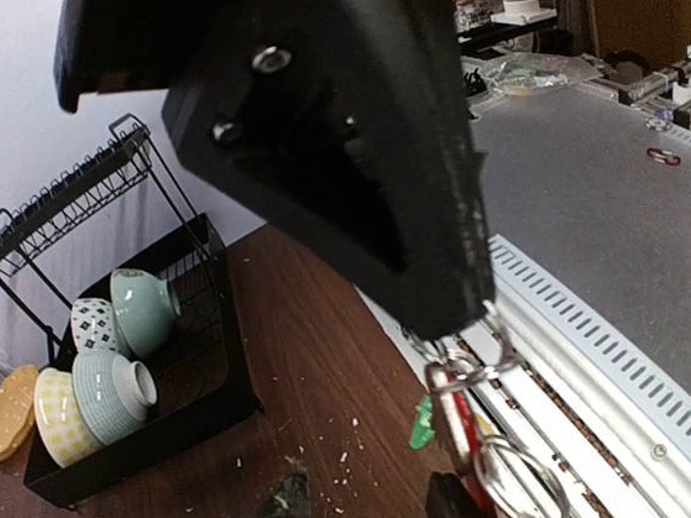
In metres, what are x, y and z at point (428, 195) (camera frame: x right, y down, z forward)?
(0.014, -0.011, 0.068)

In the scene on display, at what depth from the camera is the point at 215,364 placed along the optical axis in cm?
44.7

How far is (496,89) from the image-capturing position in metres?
0.710

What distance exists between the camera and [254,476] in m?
0.326

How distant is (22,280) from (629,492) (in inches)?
32.83

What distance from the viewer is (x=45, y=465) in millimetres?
343

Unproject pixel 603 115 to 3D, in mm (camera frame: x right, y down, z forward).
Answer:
(404, -232, 544)

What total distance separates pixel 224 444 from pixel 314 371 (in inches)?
4.54

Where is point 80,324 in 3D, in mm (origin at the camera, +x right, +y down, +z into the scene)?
(-322, 75, 432)

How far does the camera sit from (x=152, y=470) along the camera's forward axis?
36.4 centimetres

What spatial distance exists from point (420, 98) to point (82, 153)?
2.096ft

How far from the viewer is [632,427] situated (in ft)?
0.777

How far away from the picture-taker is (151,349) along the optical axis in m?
0.464

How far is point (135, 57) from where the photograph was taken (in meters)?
0.074

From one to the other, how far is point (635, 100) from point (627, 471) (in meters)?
0.595

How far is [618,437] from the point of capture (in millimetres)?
237

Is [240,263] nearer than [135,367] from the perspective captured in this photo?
No

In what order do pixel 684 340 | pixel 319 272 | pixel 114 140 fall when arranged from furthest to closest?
1. pixel 114 140
2. pixel 319 272
3. pixel 684 340

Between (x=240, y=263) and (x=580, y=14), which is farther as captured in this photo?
(x=580, y=14)

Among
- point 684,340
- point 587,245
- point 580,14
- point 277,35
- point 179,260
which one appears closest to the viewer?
point 277,35

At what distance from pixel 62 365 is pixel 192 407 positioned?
31.6 centimetres

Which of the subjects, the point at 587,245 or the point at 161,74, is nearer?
the point at 161,74

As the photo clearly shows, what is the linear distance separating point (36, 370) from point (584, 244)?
0.819 metres
